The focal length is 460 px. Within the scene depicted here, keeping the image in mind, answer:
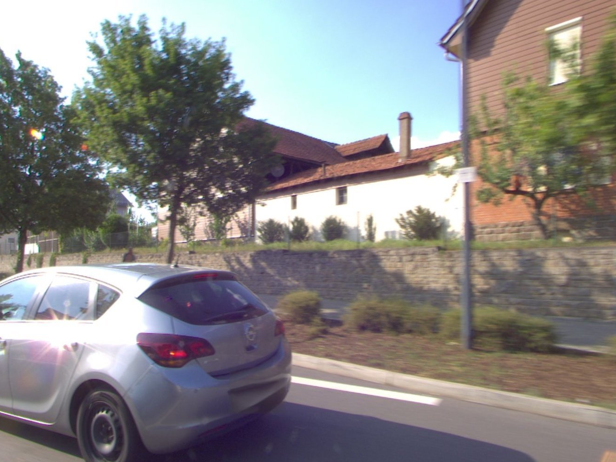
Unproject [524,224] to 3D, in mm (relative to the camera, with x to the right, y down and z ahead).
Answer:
(6670, -186, 14760)

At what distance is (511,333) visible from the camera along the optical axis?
6908 millimetres

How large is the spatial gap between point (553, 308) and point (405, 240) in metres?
7.14

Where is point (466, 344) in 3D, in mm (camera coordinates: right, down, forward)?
(2371, 1649, 6991)

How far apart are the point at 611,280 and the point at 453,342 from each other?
18.4 ft

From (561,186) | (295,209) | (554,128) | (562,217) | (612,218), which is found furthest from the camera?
(295,209)

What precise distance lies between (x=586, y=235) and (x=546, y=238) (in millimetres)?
1166

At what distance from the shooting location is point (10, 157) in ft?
51.5

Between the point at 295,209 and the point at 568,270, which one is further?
the point at 295,209

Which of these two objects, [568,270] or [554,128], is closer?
[554,128]

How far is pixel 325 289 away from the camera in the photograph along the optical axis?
52.5 feet

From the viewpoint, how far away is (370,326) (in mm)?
8307

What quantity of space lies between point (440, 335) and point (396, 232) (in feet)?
36.8

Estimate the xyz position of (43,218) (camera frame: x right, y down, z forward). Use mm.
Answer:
(-11616, -533, 19278)

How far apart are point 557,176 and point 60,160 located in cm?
1599

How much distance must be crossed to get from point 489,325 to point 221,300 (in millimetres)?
4833

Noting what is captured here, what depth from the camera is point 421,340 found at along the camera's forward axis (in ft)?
24.4

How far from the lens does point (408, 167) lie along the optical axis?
60.0 ft

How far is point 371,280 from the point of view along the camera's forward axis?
14798 mm

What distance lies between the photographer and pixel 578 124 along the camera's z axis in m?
5.60

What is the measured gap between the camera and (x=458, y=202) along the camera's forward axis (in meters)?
16.5

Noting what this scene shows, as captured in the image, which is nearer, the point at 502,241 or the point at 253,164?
the point at 253,164

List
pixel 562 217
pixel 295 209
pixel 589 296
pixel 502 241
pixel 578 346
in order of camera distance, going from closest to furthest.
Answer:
pixel 578 346 < pixel 589 296 < pixel 562 217 < pixel 502 241 < pixel 295 209
